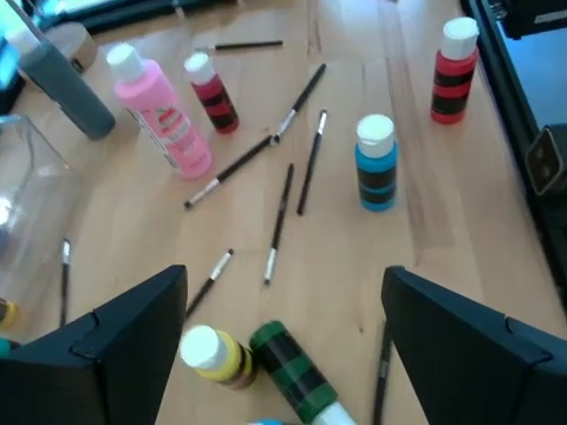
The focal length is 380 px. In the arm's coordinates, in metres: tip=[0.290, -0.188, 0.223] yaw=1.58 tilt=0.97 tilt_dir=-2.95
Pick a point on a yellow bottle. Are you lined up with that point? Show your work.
Yellow bottle: pixel (210, 353)
Where the gripper would land, going straight down: (335, 398)
Error right in the picture: about -0.071 m
Error up in the picture: about 0.019 m
Picture right, in the arm's axes = (cos(yaw), sin(yaw)) = (cos(1.58), sin(1.58)) = (-0.009, 1.000)
Picture up, in the arm's axes = (-sin(yaw), cos(yaw)) = (-1.000, -0.009)
Move = error right * picture right + error up * picture up = -0.071 * (-0.009, 1.000) + 0.019 * (-1.000, -0.009) = (-0.018, -0.071) m
New position = tip + move = (0.290, -0.188) + (-0.018, -0.071) = (0.272, -0.259) m
Length of the move = sqrt((-0.018)^2 + (-0.071)^2) = 0.073 m
Lined up (within 0.02 m)? 0.073 >= 0.02, so no
